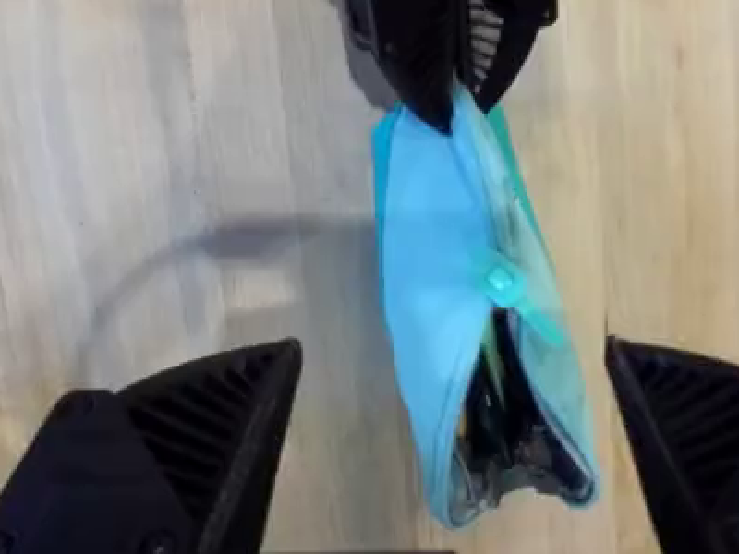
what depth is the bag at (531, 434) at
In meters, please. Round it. Somewhere near 0.36 meters.
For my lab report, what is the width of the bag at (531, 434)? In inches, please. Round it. I'd put it at 3 inches.
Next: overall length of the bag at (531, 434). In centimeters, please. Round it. Maybe 20 centimeters.
